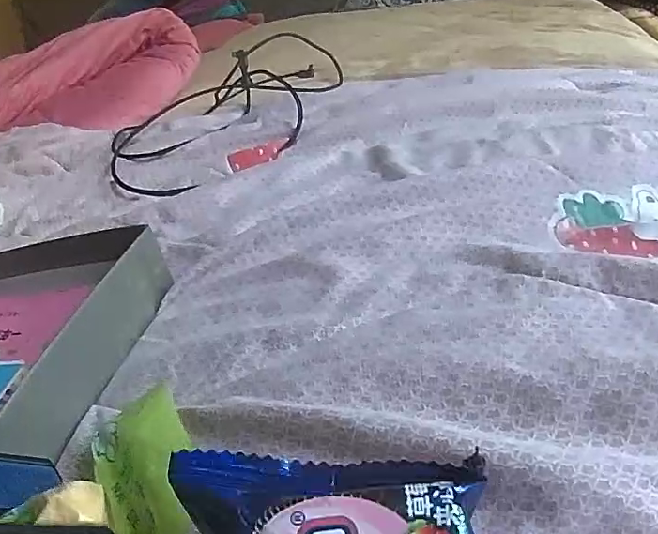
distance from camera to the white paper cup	not in frame
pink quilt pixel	x=28, y=83
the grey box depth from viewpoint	233 millimetres
